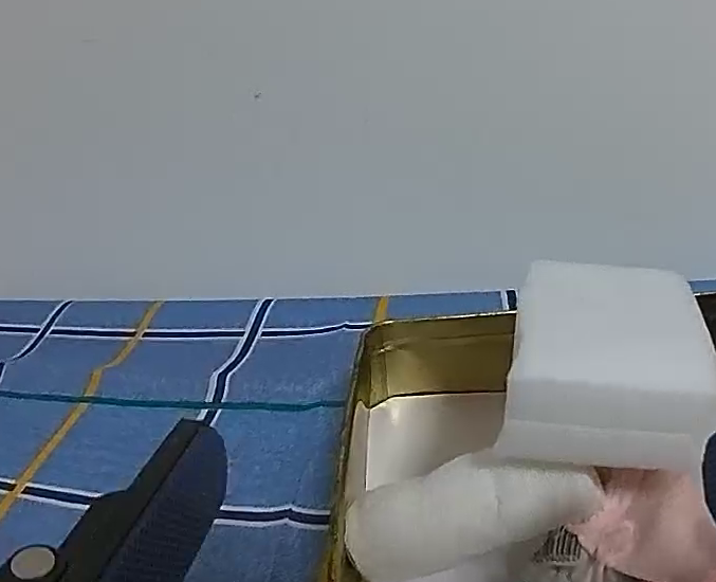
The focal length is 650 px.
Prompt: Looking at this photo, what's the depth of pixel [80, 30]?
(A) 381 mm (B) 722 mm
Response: (A)

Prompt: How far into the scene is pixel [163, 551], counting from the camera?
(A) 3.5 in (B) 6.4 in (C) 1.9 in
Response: (A)

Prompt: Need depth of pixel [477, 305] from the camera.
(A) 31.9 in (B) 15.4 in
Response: (B)

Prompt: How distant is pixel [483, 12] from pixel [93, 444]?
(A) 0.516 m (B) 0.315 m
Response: (B)

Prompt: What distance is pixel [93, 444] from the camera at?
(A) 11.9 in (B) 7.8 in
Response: (A)

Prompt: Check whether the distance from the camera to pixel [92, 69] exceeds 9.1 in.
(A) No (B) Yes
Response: (B)

